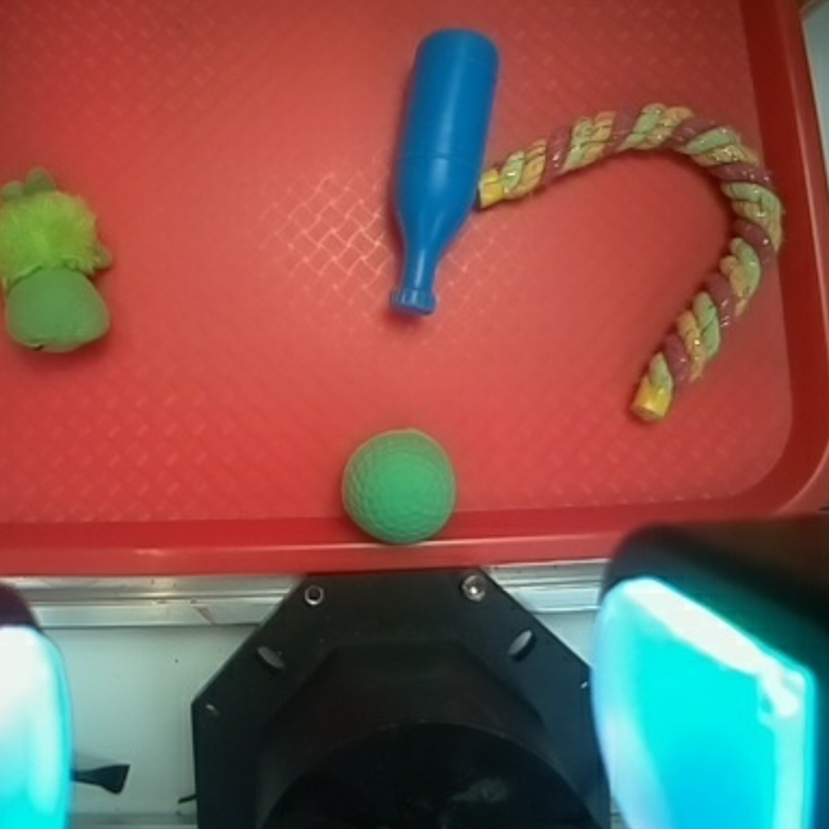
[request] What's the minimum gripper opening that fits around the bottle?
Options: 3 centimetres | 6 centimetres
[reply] 3 centimetres
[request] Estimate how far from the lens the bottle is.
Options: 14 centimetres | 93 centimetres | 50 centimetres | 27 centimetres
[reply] 27 centimetres
